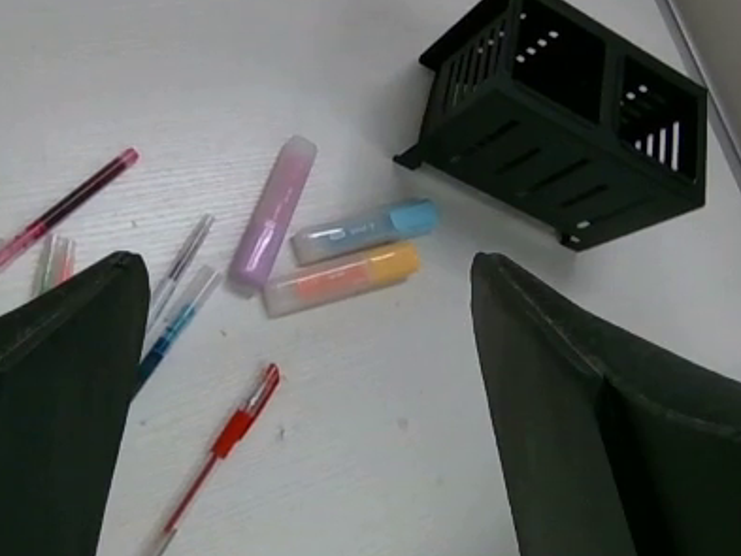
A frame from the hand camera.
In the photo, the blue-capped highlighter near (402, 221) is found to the right of the gripper.
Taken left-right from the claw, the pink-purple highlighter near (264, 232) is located 4.1 centimeters left.
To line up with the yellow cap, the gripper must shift right.
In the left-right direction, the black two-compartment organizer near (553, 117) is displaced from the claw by 14.9 centimeters right.
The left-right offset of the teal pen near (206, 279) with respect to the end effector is 7.7 centimeters left.
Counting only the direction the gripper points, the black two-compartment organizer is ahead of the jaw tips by 25.6 centimeters.
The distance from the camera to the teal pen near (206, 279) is 47.8 centimeters.
